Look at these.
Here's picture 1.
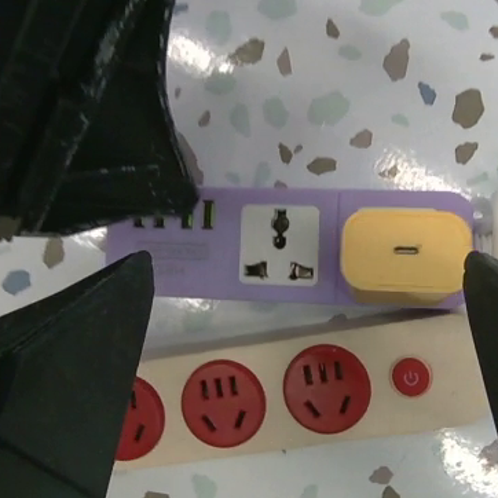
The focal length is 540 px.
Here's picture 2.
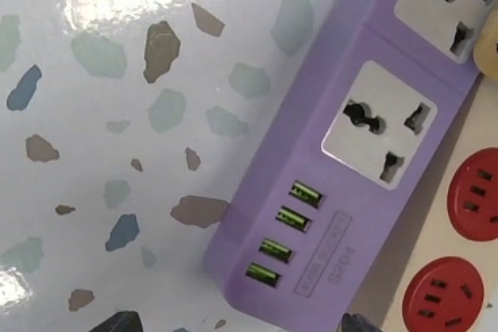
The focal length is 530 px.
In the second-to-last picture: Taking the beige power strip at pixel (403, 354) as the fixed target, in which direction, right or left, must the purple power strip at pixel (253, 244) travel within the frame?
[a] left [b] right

b

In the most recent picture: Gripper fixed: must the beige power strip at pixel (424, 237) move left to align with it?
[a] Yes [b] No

a

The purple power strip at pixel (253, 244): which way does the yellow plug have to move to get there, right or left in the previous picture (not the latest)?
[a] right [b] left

b

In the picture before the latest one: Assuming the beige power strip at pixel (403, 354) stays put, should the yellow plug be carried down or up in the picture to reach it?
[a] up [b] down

b

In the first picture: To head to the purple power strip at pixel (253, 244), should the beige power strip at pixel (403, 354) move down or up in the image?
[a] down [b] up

b

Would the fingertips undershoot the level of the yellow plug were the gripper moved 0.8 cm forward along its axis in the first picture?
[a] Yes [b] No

a

